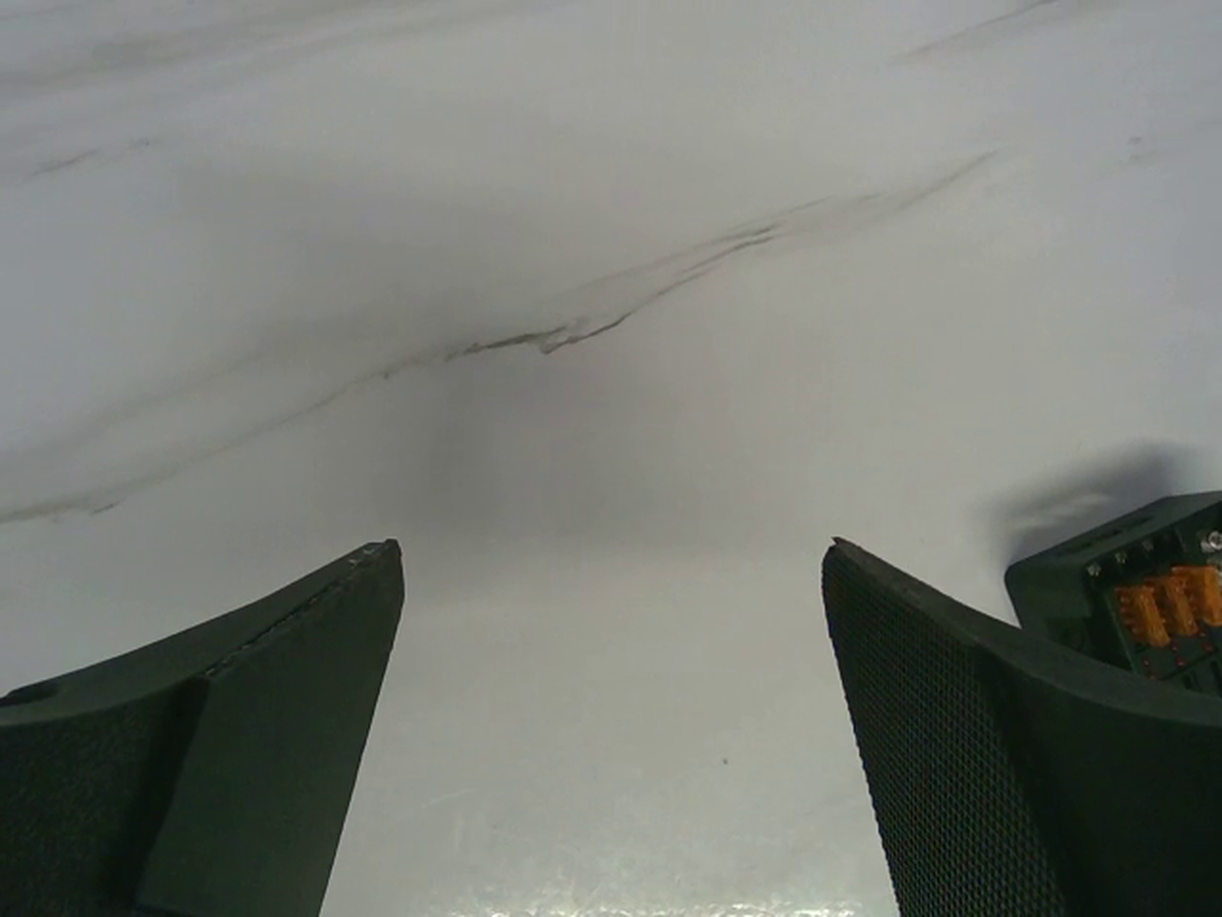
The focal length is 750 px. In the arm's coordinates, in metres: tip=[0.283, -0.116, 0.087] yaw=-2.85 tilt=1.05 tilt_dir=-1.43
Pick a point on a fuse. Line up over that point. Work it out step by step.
Fuse: pixel (1138, 602)
Going straight down, the gripper lands at: (525, 562)
Gap right in the image ≈ 0.191 m
Gap up in the image ≈ -0.014 m
Image right, in the arm's axes = (cos(yaw), sin(yaw)) = (cos(-2.85), sin(-2.85)) = (-0.958, -0.287)
Image up, in the arm's axes = (-sin(yaw), cos(yaw)) = (0.287, -0.958)
Move = gap right · image right + gap up · image up = 0.191 · (-0.958, -0.287) + (-0.014) · (0.287, -0.958) = (-0.187, -0.041) m
Target = tip + move = (0.283, -0.116) + (-0.187, -0.041) = (0.096, -0.157) m
Length of the move = √((-0.187)² + (-0.041)²) = 0.191 m
Lined up before moving (within 0.02 m)? 0.191 ≥ 0.02, so no
